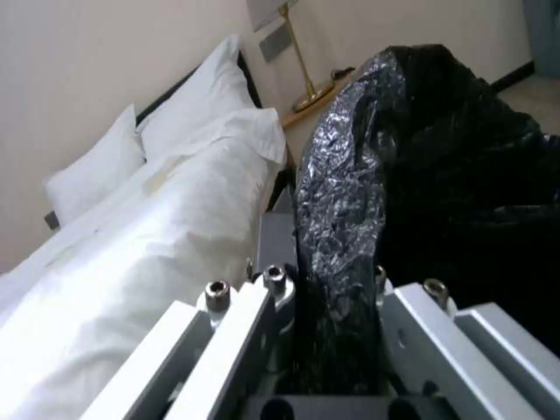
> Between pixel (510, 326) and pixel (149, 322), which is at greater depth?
pixel (149, 322)
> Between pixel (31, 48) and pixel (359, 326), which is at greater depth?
pixel (31, 48)
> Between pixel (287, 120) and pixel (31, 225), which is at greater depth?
pixel (31, 225)
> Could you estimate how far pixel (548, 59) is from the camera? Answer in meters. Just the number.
1.30
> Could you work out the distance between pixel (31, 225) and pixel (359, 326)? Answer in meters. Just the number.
2.68
